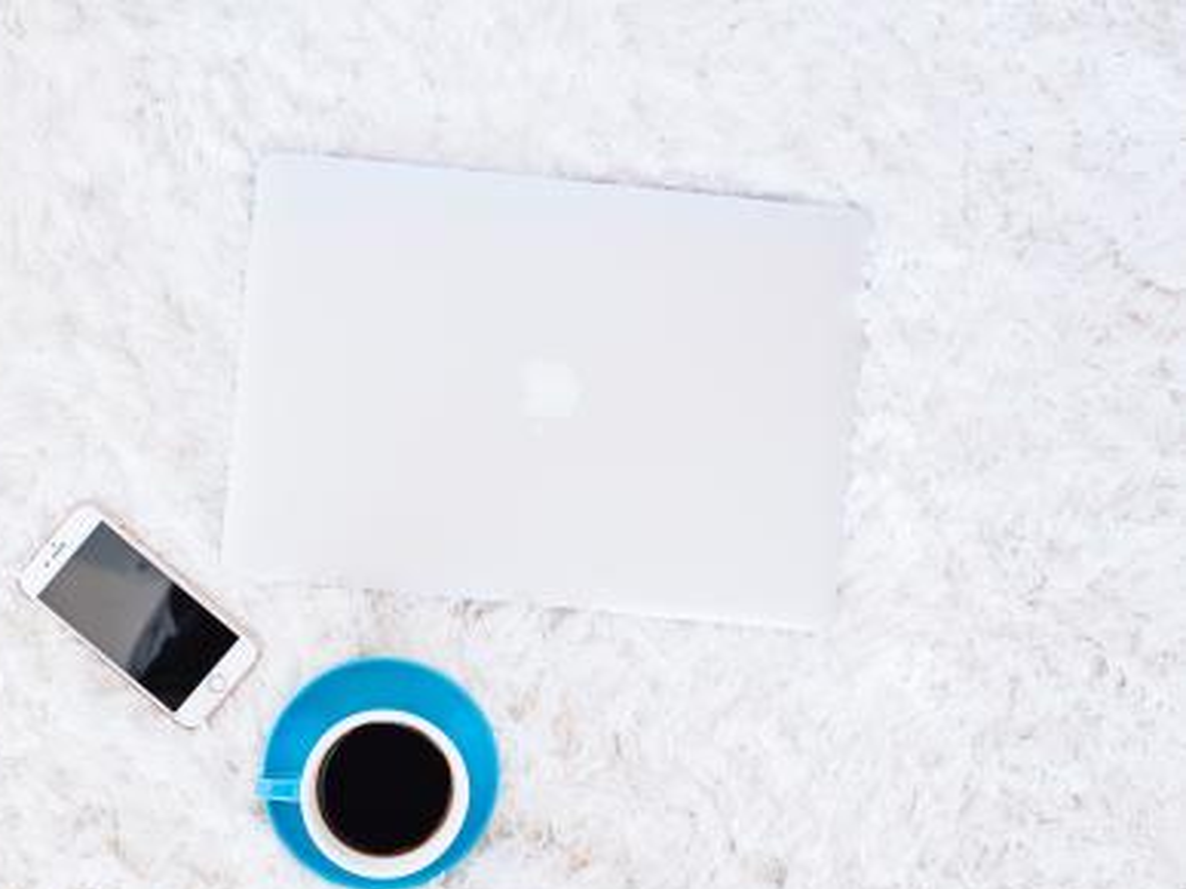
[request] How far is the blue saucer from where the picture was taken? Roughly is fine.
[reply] Approx. 4ft.
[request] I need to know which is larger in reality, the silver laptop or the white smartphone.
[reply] The silver laptop.
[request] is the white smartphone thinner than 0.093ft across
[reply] No.
